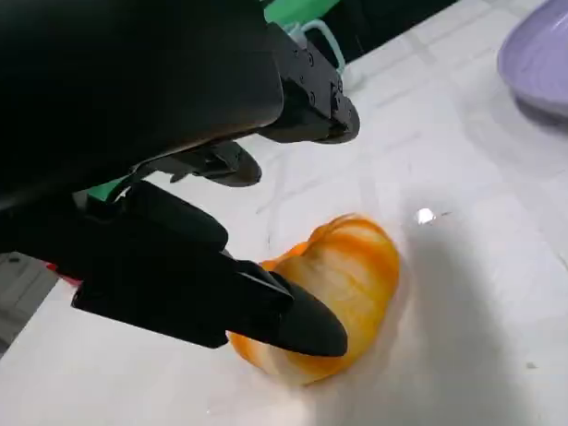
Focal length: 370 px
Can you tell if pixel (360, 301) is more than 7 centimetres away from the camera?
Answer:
yep
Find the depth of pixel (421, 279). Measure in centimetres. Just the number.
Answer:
19.3
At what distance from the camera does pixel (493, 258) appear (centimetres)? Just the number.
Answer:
17.7
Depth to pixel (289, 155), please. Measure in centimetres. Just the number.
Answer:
40.3
